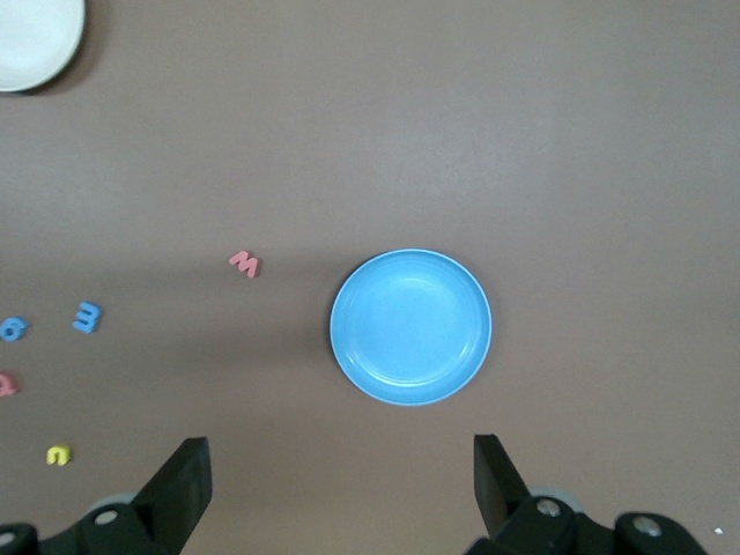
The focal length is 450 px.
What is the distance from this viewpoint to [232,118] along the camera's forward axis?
0.53 m

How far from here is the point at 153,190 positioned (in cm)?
54.5

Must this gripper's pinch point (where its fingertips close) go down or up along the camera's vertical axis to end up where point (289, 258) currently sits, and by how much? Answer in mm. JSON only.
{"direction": "up", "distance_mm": 86}

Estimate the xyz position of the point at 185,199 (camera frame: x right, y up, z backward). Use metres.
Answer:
(-0.229, 0.098, -0.547)

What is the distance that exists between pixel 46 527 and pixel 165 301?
37.4cm

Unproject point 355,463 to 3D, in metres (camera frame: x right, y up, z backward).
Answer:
(-0.023, -0.248, -0.602)

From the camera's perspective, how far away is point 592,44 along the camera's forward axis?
1.698 ft

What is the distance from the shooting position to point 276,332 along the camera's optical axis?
573 millimetres

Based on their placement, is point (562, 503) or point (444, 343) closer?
point (562, 503)

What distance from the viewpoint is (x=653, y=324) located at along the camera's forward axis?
22.43 inches

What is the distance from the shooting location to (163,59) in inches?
20.55

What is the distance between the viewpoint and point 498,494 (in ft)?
0.39

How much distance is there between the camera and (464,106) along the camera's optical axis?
0.53 metres

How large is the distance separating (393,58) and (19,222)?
50.3cm

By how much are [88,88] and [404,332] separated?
1.578 ft

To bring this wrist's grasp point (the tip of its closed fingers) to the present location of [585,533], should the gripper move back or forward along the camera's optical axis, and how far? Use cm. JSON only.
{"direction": "back", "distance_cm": 6.4}

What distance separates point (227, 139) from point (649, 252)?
538 mm

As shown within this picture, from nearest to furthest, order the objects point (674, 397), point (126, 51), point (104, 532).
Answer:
1. point (104, 532)
2. point (126, 51)
3. point (674, 397)

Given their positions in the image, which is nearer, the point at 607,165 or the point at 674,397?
the point at 607,165

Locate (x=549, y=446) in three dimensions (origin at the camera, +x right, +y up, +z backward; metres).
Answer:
(0.238, -0.225, -0.597)

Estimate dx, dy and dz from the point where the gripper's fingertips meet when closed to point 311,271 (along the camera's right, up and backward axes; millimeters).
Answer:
(-65, 70, -396)

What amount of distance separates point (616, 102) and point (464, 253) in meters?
0.25

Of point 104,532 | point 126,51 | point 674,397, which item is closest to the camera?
point 104,532

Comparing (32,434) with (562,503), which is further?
(32,434)

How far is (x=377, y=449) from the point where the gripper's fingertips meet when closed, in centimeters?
46.7

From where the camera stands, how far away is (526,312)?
1.863 ft

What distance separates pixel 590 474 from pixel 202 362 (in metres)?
0.54
